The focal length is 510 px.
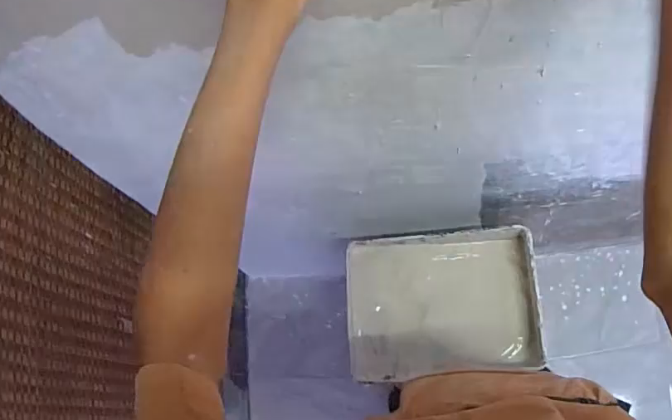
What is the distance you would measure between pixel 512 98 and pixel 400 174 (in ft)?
0.881

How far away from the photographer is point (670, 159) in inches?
10.41

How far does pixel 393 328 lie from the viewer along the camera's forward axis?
969 millimetres

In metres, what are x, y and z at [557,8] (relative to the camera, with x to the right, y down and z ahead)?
(0.206, -0.189, 0.419)

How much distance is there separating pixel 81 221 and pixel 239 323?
0.677 metres

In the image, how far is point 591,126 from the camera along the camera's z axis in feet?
2.140

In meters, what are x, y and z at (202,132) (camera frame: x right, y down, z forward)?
(-0.077, -0.041, 0.284)

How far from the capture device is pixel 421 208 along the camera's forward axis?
0.970m

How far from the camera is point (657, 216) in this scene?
0.937 feet

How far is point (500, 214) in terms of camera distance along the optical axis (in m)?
1.065

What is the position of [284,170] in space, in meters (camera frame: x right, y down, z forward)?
(-0.085, -0.063, 0.841)

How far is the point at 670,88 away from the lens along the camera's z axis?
24.7 centimetres

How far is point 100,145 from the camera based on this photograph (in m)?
0.671

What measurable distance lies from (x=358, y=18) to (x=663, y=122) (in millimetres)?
301

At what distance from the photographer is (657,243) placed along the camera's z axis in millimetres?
289
